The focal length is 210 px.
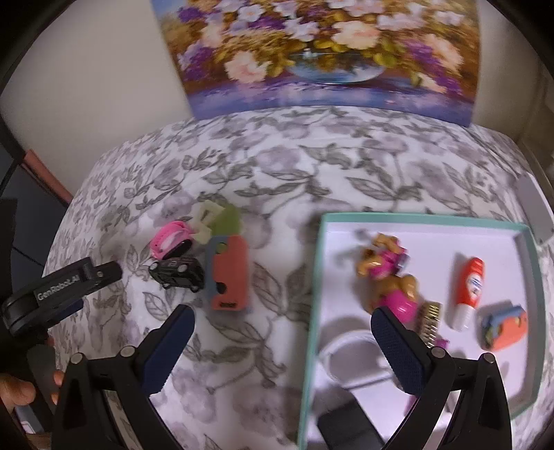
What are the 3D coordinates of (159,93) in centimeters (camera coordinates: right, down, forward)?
(-31.2, -38.6, 37.6)

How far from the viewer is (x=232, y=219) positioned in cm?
20.1

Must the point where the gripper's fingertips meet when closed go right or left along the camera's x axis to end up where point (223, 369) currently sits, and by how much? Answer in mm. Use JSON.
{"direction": "left", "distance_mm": 57}

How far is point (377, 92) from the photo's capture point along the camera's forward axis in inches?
10.91

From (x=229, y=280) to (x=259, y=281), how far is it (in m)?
0.033

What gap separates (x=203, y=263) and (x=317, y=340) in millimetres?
149

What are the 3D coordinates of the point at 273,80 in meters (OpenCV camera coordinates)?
(-0.013, -0.298, 0.305)

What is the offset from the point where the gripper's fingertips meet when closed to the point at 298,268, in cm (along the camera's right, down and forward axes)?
(1.6, -1.2, 7.7)

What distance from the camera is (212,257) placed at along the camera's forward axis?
0.194 meters

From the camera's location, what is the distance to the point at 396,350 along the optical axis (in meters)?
0.074

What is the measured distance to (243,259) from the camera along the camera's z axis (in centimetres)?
19.5

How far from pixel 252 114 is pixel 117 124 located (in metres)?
0.493

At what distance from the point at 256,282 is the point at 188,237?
100 mm

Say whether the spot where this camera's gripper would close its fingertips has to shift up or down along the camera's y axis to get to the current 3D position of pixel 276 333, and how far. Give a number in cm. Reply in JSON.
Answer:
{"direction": "down", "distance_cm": 4.6}

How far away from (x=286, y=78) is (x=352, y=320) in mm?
389

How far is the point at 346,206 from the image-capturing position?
0.729 feet

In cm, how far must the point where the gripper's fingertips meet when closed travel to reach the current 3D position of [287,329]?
6.8

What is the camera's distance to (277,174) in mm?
266

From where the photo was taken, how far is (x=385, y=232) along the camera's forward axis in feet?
0.654

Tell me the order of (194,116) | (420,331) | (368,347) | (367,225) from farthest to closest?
1. (194,116)
2. (367,225)
3. (368,347)
4. (420,331)

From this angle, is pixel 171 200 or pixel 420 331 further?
pixel 171 200

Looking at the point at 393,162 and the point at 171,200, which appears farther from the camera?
the point at 171,200

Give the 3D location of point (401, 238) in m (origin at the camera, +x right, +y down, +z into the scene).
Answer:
(0.124, -0.005, 0.194)

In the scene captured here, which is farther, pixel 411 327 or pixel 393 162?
pixel 393 162

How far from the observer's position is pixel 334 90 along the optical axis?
29.9 centimetres

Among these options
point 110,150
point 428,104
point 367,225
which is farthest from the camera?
point 110,150

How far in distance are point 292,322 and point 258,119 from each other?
0.343 m
